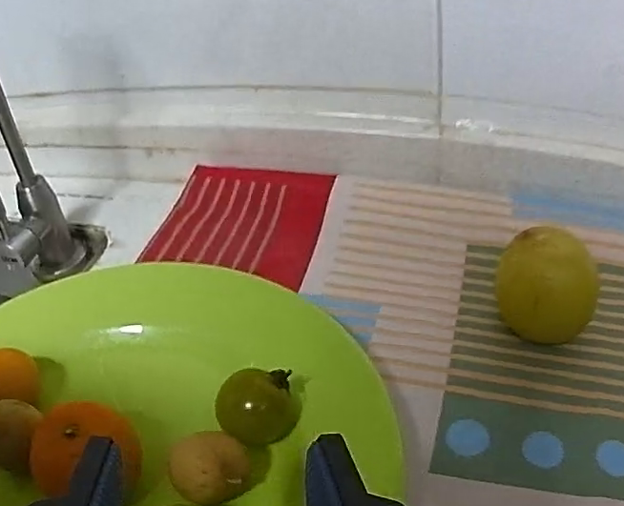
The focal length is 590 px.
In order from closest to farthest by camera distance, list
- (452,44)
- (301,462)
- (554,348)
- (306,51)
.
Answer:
(301,462)
(554,348)
(452,44)
(306,51)

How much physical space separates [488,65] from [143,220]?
221 millimetres

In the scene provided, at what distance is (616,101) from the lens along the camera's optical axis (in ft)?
0.928

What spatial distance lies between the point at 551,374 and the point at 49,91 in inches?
14.34

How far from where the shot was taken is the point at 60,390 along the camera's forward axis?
23.3cm

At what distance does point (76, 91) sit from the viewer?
373 mm

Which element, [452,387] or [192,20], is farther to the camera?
[192,20]

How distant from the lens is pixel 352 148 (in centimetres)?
33.1

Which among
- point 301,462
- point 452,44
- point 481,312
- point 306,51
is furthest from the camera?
point 306,51

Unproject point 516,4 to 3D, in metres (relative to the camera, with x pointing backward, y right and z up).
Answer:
(-0.268, 0.108, 0.126)

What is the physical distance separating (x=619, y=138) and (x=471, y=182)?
0.091m

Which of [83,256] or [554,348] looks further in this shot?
[83,256]

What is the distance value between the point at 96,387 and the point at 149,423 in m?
0.033

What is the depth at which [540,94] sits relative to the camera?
11.63 inches

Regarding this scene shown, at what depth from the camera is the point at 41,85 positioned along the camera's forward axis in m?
0.378

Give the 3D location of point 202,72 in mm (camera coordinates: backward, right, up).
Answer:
(-343, -64, 111)

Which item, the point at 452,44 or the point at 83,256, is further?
the point at 83,256

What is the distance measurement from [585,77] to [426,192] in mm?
110

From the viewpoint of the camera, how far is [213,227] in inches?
12.45

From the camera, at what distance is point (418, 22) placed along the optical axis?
29.1cm

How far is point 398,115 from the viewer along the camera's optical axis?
326mm

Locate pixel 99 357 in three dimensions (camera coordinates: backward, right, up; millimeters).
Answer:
(-248, -94, -47)

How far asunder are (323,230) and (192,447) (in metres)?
0.155
